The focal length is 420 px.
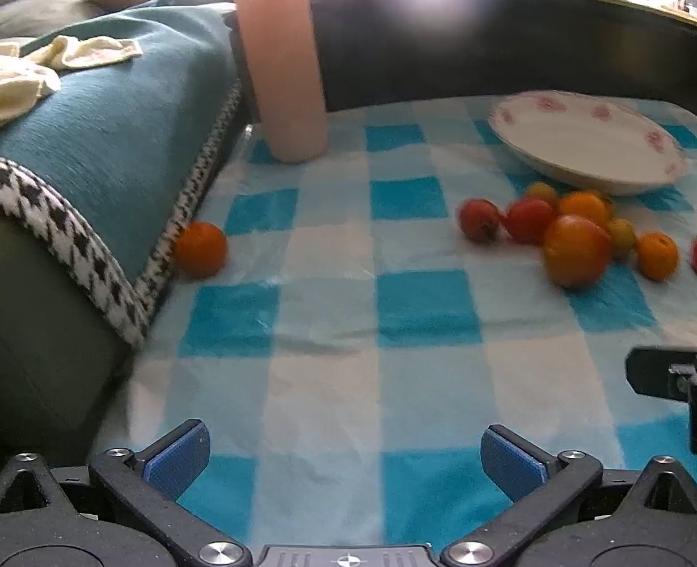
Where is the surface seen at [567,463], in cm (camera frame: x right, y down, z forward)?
(5.4, 4.3, 8.7)

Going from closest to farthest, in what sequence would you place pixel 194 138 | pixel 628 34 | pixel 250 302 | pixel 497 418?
pixel 497 418, pixel 250 302, pixel 194 138, pixel 628 34

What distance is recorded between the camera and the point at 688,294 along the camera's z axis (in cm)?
20.7

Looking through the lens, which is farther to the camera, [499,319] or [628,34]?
[628,34]

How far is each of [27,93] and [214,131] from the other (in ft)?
0.723

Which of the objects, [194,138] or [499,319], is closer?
[499,319]

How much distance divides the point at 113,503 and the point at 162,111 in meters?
0.273

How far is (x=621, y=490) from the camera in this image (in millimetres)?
74

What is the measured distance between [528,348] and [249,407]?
0.143m

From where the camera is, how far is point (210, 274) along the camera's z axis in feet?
0.890

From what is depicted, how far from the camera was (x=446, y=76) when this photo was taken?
0.421m

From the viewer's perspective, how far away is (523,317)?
0.216 meters

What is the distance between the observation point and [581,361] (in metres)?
0.190

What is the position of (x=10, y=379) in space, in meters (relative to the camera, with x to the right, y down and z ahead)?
(-0.164, 0.041, 0.153)

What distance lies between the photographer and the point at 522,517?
0.065m

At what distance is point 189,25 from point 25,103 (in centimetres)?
27.8

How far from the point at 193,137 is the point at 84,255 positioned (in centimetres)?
17.6

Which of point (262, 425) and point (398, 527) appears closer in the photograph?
point (398, 527)

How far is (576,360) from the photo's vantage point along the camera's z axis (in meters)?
0.191

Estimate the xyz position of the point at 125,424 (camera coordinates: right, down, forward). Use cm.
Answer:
(-11.8, 7.2, 19.3)

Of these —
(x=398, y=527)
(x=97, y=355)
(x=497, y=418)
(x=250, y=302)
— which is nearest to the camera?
(x=398, y=527)

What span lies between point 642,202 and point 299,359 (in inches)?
11.40

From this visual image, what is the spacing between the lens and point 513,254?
0.253 m
